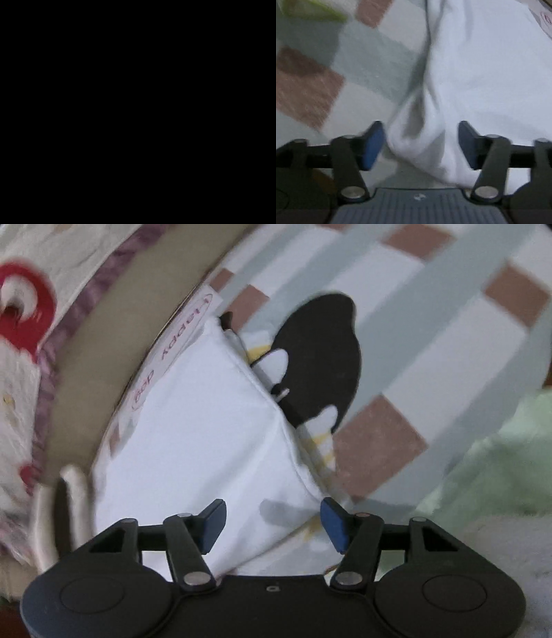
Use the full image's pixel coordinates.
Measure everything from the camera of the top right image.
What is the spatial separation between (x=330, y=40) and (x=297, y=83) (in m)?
0.056

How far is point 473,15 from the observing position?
0.994 ft

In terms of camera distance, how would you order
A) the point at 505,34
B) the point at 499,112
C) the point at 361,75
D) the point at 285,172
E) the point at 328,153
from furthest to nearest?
the point at 505,34 > the point at 499,112 > the point at 361,75 > the point at 328,153 > the point at 285,172

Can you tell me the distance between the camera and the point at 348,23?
0.218 metres

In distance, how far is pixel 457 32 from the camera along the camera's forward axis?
10.83 inches

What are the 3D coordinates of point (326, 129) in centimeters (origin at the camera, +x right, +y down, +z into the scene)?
(-7.3, 1.6, 18.4)

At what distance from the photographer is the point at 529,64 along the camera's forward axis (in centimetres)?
32.8

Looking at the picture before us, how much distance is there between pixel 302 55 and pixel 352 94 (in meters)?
0.061

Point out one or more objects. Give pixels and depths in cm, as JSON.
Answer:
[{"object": "checked bedcover", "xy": [299, 74], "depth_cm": 18.4}, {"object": "folded white garment", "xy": [492, 74], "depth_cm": 27.8}]

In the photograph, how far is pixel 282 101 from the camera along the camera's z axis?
0.171 meters

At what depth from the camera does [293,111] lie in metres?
0.174

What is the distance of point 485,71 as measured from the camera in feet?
0.899

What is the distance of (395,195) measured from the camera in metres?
0.066

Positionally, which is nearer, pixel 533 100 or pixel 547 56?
pixel 533 100

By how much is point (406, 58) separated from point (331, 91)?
8.9 centimetres

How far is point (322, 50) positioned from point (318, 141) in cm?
8.6

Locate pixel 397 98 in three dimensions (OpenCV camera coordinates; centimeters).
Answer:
(-1.5, -1.3, 22.1)

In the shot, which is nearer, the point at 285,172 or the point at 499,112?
the point at 285,172
